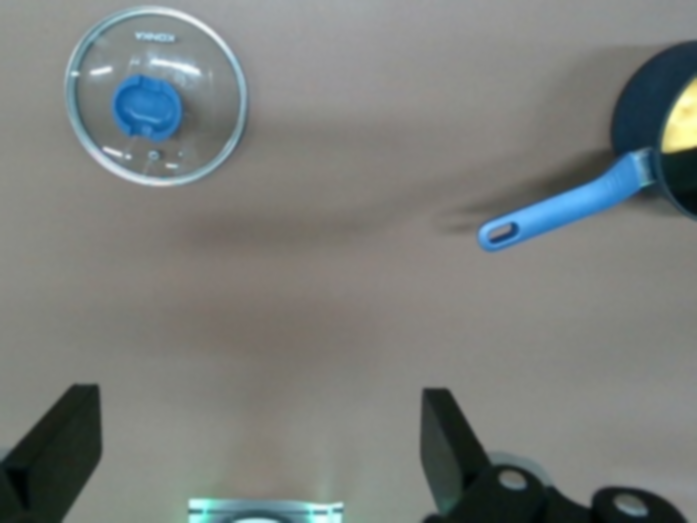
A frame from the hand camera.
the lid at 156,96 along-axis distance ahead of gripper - 33.7 centimetres.
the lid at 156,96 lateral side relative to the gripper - Left.
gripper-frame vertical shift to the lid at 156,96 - Up: 11.9 centimetres.
